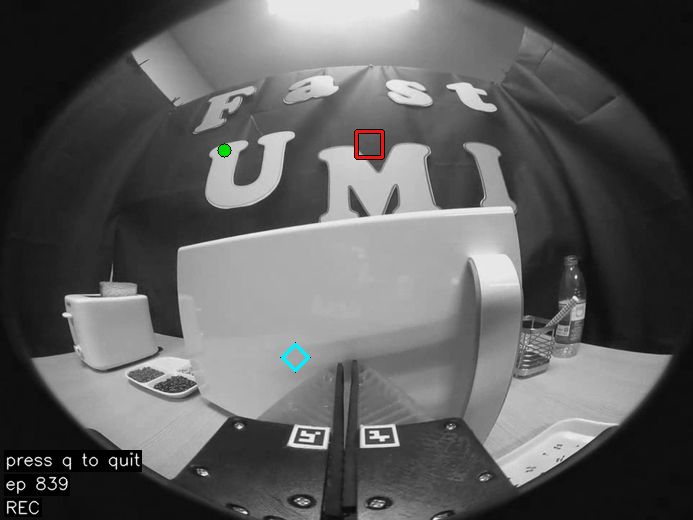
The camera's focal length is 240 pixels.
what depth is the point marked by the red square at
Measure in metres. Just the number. 0.651
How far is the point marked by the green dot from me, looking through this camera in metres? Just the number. 0.668
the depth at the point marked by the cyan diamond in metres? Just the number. 0.159
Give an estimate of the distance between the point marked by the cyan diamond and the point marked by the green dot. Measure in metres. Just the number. 0.831
